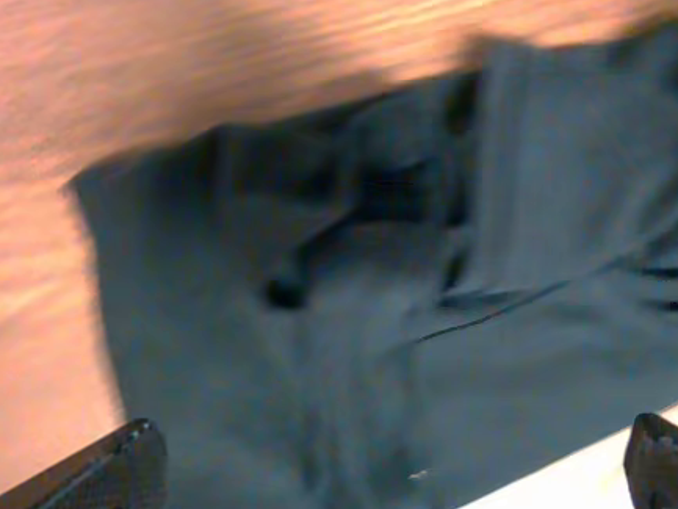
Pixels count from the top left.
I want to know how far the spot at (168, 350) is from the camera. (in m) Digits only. 0.225
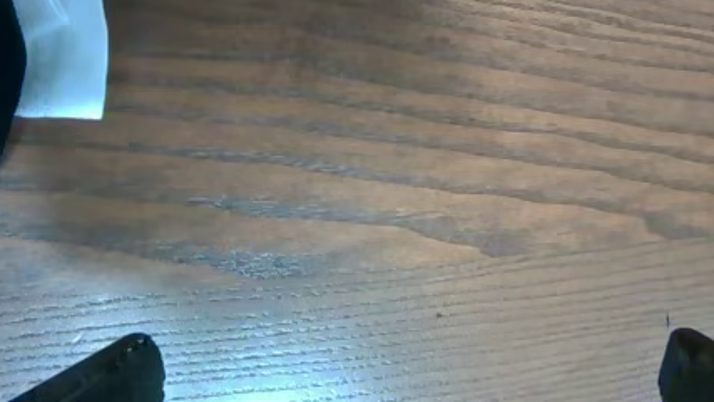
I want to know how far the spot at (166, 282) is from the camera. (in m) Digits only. 0.172
